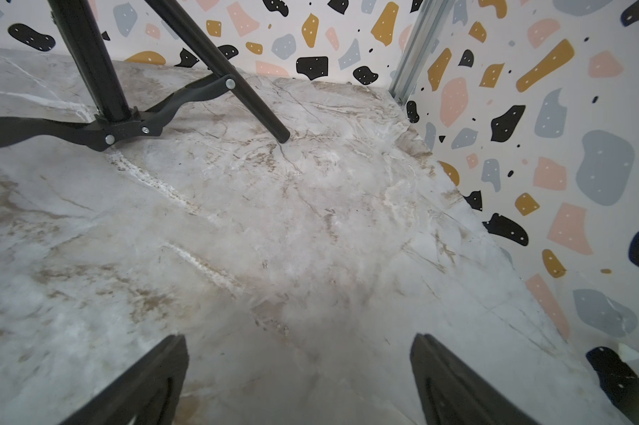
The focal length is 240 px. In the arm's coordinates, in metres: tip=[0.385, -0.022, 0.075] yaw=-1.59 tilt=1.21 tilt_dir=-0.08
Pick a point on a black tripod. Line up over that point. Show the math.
Black tripod: at (112, 108)
Where the gripper would land: (286, 376)
Gap right in the image ≈ -0.161 m
Gap up in the image ≈ 0.169 m
Image right, in the arm's axes = (cos(yaw), sin(yaw)) = (cos(-1.59), sin(-1.59)) = (-0.019, -1.000)
Image up, in the arm's axes = (-sin(yaw), cos(yaw)) = (1.000, -0.019)
Move = gap right × image right + gap up × image up = -0.161 × (-0.019, -1.000) + 0.169 × (1.000, -0.019) = (0.172, 0.158) m
Target = tip + move = (0.385, -0.022) + (0.172, 0.158) = (0.557, 0.136) m
Length of the move = √(0.172² + 0.158²) = 0.234 m
Lined up before the move (within 0.02 m)? 0.234 ≥ 0.02, so no
